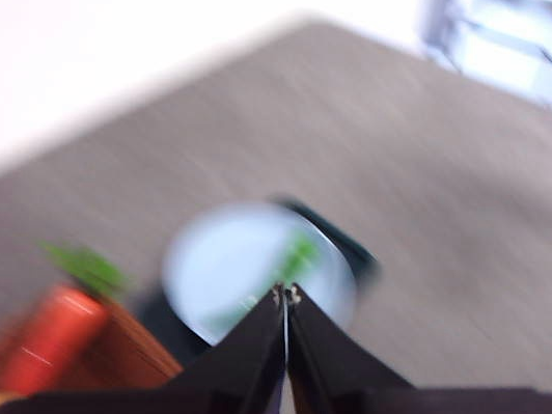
quick q: the spot at (270, 19) farther from cam than the spot at (133, 280)? Answer: Yes.
How far is the spot at (413, 70) from me, looking through this camera? Report lengths in cm. Round it. Answer: 93 cm.
Need depth of the spot at (70, 351) from the camera. Report lengths in cm. Round it. Answer: 47 cm.
Which object has the greater depth, the spot at (82, 72) or the spot at (363, 53)? Answer: The spot at (363, 53).
The spot at (86, 168): less than 40 cm from camera? Answer: No.
How far is it from the spot at (270, 19) over to the spot at (133, 280)? Report lengths in cm. Round it. Answer: 70 cm.
